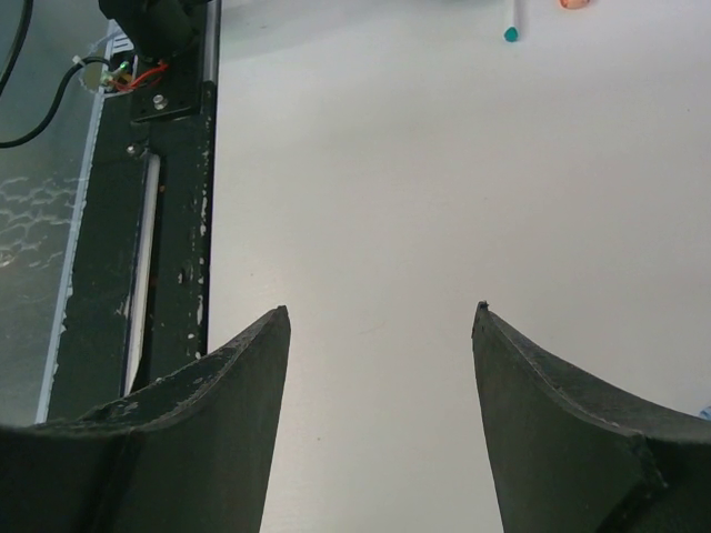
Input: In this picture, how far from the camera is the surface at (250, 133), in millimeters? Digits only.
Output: 456
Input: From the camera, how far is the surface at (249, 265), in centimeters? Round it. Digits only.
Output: 39
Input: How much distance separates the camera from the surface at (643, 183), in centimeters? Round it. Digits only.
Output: 35
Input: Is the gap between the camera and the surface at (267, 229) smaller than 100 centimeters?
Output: yes
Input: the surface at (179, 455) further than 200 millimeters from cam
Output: no
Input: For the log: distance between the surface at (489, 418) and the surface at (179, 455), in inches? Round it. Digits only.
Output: 3
